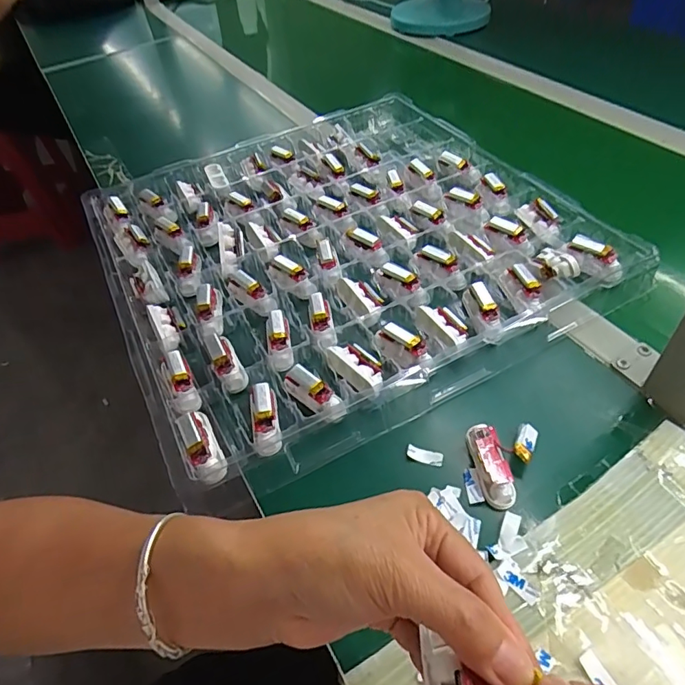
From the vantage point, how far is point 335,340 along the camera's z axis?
1.432 ft

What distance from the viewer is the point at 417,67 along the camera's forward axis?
1.22m

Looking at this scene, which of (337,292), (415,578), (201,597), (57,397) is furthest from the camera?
(57,397)

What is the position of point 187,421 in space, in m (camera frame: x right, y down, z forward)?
(-0.117, 0.060, 0.371)

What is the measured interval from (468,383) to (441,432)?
51 mm

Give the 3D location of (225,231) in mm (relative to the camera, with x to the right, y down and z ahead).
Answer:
(-125, -119, 528)

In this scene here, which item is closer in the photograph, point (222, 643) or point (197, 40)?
point (222, 643)

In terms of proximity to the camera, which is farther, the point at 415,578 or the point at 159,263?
the point at 159,263

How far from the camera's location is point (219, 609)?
218mm

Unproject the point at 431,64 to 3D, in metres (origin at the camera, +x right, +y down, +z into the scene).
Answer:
(0.218, -0.681, 1.204)

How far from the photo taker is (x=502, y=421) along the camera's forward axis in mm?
382

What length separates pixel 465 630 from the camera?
0.18 metres

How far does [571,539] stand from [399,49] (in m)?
1.17

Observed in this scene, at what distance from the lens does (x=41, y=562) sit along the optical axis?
9.88 inches

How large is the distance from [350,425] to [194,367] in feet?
0.55

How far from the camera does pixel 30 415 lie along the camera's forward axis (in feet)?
4.75

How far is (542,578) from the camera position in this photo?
307mm

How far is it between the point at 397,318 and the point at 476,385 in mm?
94

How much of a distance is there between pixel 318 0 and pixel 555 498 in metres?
1.24

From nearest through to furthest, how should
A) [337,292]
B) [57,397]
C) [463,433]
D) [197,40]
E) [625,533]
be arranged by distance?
[625,533]
[463,433]
[337,292]
[197,40]
[57,397]

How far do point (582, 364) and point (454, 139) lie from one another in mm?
350

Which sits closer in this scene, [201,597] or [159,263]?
[201,597]

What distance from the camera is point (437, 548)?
219 millimetres
